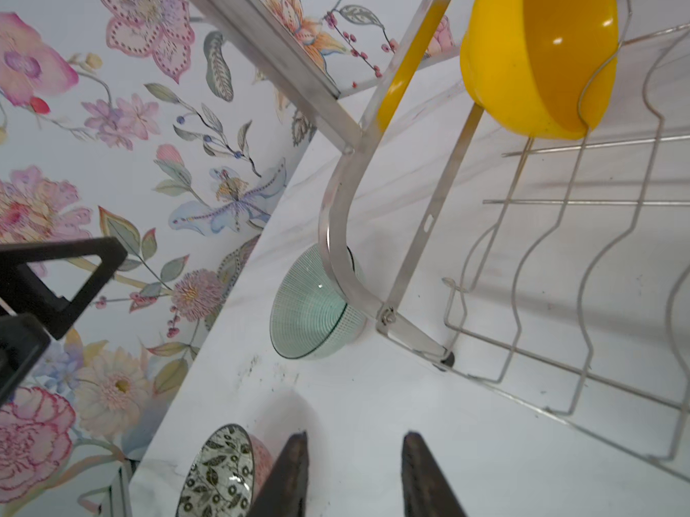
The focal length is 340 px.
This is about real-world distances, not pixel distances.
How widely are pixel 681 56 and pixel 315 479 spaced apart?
16.37 inches

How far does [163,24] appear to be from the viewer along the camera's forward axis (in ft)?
1.78

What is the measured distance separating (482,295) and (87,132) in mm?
581

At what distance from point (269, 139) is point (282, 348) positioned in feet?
1.54

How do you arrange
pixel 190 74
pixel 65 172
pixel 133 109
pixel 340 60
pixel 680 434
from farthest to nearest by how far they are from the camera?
pixel 340 60
pixel 190 74
pixel 133 109
pixel 65 172
pixel 680 434

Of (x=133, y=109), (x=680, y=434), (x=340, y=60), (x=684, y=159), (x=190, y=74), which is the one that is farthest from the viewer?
(x=340, y=60)

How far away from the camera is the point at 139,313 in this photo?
0.58 meters

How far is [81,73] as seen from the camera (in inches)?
19.52

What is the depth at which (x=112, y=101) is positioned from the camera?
52.1 centimetres

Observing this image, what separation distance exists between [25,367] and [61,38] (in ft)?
1.77

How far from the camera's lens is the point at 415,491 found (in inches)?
2.88

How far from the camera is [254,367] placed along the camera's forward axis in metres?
0.45

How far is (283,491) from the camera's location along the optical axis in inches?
2.82

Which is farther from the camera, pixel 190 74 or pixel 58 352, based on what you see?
pixel 190 74

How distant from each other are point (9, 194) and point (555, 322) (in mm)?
654

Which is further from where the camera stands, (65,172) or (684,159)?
(65,172)

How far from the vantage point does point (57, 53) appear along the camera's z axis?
47.7 cm

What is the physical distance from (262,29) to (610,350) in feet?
0.79

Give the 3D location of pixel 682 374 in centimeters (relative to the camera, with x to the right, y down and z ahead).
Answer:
(17.1, 5.5, 17.2)

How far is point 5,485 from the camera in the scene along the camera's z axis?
1.682ft

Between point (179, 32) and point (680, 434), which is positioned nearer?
point (680, 434)

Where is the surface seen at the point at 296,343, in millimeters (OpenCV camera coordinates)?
(-48, 78, 337)

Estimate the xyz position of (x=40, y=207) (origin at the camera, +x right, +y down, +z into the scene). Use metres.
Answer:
(-0.431, -0.068, 0.492)
